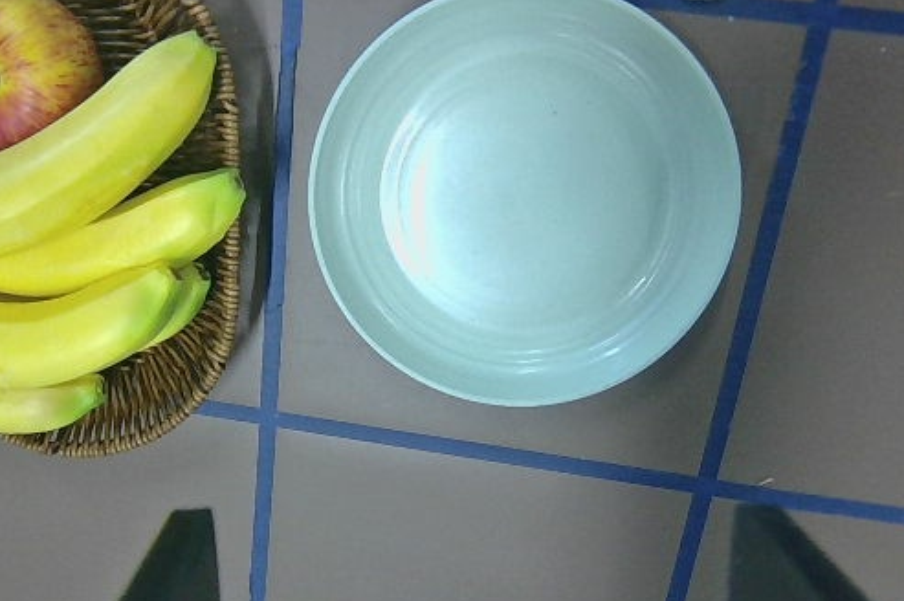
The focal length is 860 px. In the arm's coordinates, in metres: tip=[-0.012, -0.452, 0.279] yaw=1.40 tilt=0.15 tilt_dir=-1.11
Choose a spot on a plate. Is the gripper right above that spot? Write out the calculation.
Plate: pixel (525, 195)
Going straight down, the gripper lands at: (515, 232)
Gap right in the image ≈ 0.004 m
Gap up in the image ≈ 0.018 m
Image right, in the arm's axes = (cos(yaw), sin(yaw)) = (cos(1.40), sin(1.40)) = (0.170, 0.985)
Image up, in the arm's axes = (-sin(yaw), cos(yaw)) = (-0.985, 0.170)
Move = gap right × image right + gap up × image up = 0.004 × (0.170, 0.985) + 0.018 × (-0.985, 0.170) = (-0.017, 0.007) m
New position = tip + move = (-0.012, -0.452) + (-0.017, 0.007) = (-0.029, -0.445) m
Length of the move = √((-0.017)² + 0.007²) = 0.018 m
Lined up (within 0.02 m)? 0.018 < 0.02, so yes
